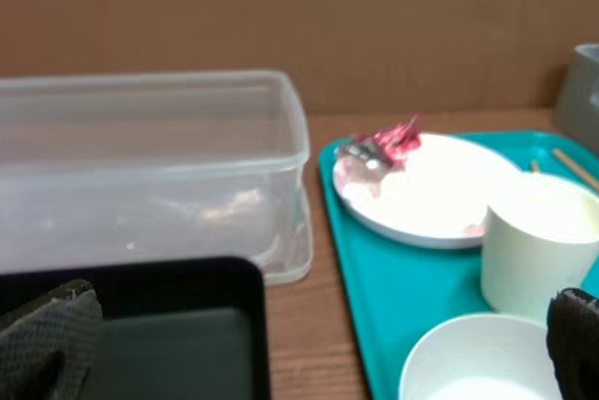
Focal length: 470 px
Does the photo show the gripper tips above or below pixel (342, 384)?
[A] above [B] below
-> A
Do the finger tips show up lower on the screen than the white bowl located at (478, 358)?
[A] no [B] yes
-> A
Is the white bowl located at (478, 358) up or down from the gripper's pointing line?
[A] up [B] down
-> B
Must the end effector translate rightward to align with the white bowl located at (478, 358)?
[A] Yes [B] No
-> A
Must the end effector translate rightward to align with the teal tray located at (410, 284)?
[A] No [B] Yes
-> B
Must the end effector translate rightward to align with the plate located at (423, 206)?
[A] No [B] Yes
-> B
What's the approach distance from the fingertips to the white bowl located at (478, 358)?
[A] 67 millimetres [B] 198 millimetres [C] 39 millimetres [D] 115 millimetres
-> D
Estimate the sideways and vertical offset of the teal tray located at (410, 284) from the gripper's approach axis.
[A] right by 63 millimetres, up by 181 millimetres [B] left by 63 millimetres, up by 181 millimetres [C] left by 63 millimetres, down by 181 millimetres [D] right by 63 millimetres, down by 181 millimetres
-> D
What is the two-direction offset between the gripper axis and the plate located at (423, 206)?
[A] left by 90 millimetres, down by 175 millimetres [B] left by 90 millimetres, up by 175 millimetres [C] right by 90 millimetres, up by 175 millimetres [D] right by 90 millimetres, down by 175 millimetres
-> D
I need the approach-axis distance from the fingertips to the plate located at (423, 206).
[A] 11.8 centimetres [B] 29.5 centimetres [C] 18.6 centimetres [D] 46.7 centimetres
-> B
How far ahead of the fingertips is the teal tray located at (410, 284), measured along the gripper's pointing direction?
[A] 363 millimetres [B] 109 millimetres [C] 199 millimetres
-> C
